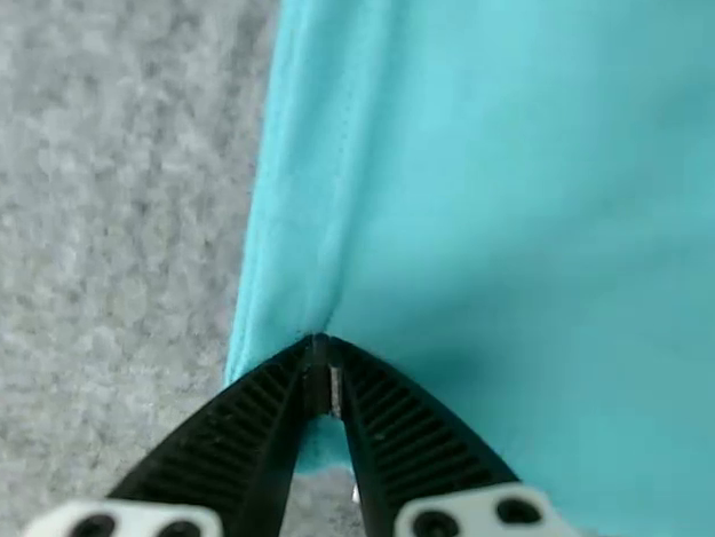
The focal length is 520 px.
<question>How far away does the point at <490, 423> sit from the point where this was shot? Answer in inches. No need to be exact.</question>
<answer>5 in.</answer>
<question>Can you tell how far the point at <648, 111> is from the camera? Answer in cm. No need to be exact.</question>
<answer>11 cm.</answer>
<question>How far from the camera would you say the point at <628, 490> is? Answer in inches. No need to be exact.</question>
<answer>5 in.</answer>
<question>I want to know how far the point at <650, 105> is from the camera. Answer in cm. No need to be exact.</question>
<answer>11 cm.</answer>
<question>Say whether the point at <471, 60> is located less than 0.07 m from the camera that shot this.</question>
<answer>No.</answer>
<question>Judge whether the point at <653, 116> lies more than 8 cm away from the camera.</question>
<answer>Yes.</answer>
